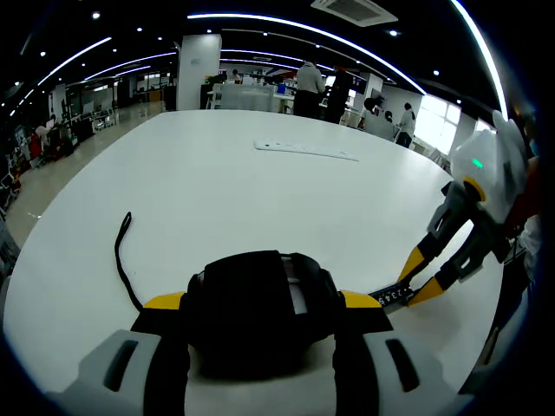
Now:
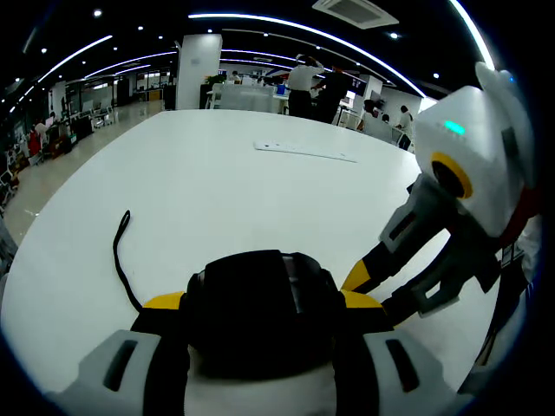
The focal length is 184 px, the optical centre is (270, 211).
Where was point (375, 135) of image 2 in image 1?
[376, 133]
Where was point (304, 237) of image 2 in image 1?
[305, 237]
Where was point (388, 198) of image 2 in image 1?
[389, 197]
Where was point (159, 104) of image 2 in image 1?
[159, 105]
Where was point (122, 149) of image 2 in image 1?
[123, 151]
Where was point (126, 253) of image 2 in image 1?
[127, 254]
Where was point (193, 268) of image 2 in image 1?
[193, 267]
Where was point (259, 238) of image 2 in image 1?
[260, 238]
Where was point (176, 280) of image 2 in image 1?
[177, 278]
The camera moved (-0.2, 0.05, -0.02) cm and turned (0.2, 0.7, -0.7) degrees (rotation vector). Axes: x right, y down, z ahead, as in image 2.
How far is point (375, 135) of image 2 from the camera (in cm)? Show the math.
In image 1: (376, 133)
Lens distortion: too large to triangulate
Depth by eye ~ 126.5 cm
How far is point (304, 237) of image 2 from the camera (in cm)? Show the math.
In image 1: (305, 237)
Lens distortion: small
Corrected for the turn = (305, 237) rotated by (-0.2, -0.7, 0.7) degrees = (302, 238)
Parallax in x = 302 - 304 = -2 px, too small to triangulate
Depth by eye ~ 20.9 cm
